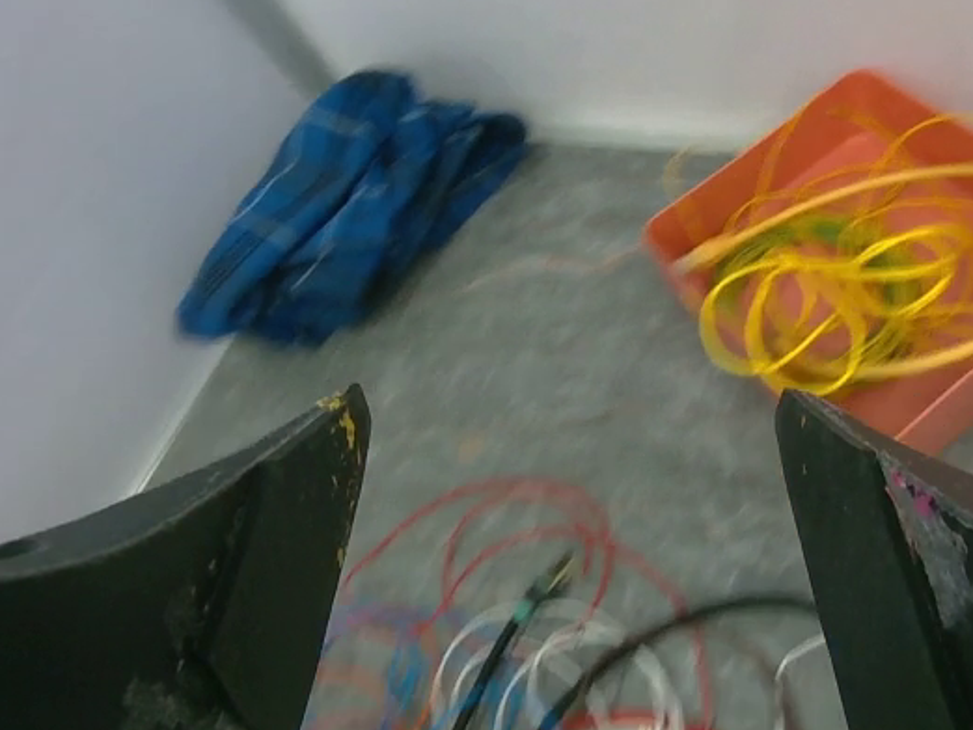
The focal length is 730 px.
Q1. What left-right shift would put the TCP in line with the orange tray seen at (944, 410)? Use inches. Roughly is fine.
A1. 7 to the right

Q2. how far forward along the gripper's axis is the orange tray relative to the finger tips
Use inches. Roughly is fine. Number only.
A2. 4

